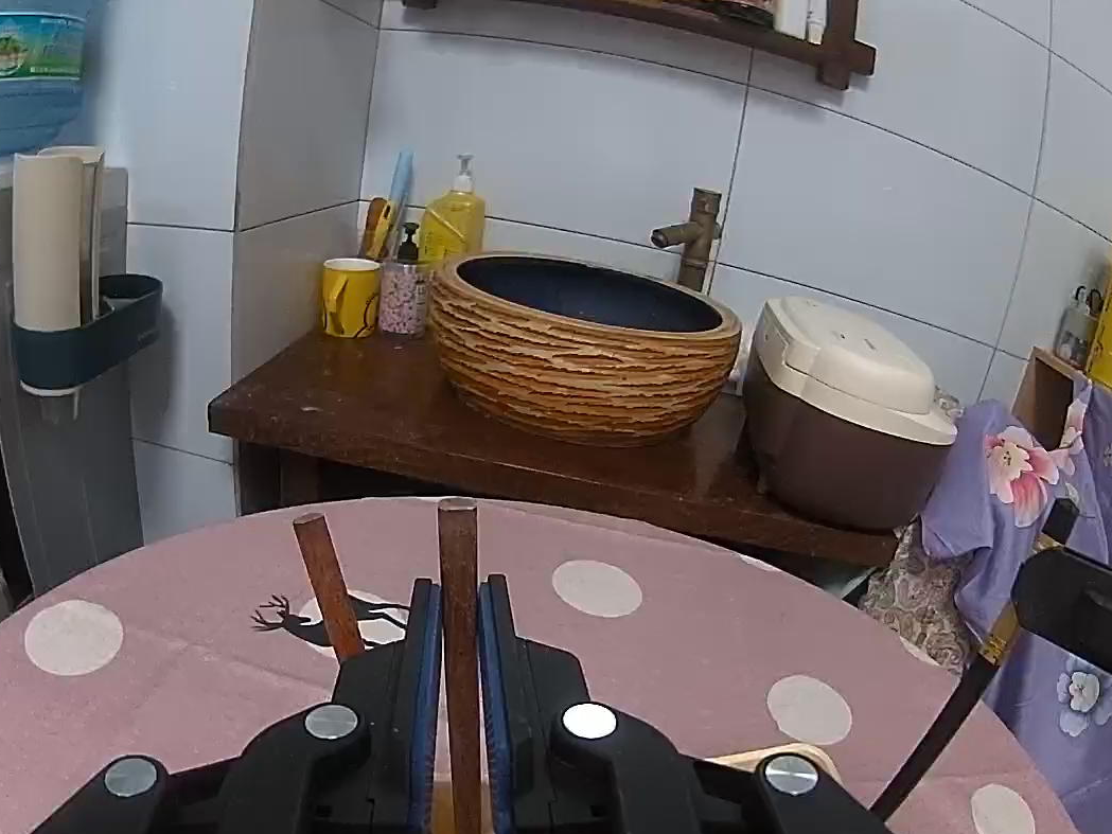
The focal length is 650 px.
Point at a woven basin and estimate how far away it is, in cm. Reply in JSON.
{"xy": [562, 349], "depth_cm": 62.1}
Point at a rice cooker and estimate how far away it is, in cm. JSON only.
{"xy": [844, 430], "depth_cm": 53.9}
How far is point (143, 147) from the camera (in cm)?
64.6
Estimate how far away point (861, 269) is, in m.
0.902
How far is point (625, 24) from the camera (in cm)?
83.1
